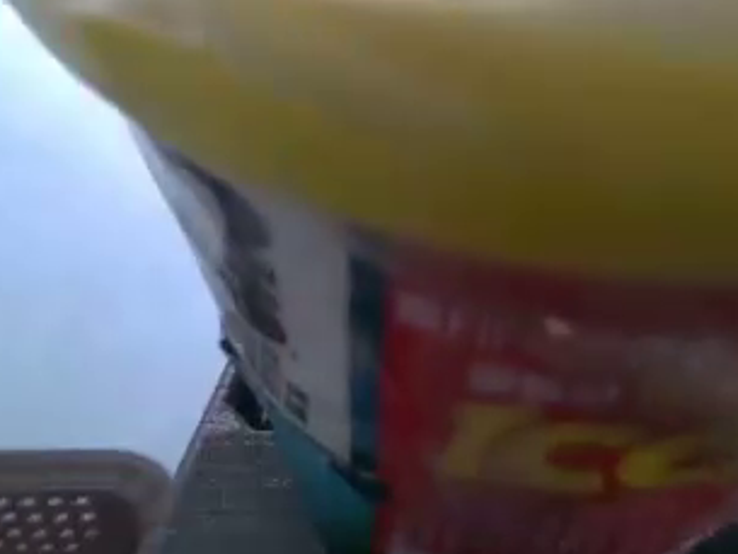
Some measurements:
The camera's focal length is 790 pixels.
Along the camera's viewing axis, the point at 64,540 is 0.335 m out.
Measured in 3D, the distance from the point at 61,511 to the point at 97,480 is 0.021 m.
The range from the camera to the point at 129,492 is 0.322 m.
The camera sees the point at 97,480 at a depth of 0.324 m.
